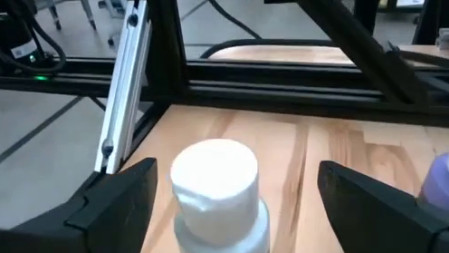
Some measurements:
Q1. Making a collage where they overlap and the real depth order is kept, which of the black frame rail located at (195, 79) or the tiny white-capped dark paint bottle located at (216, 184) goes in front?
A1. The tiny white-capped dark paint bottle

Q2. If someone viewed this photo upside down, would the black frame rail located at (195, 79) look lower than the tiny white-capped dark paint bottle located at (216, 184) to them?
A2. Yes

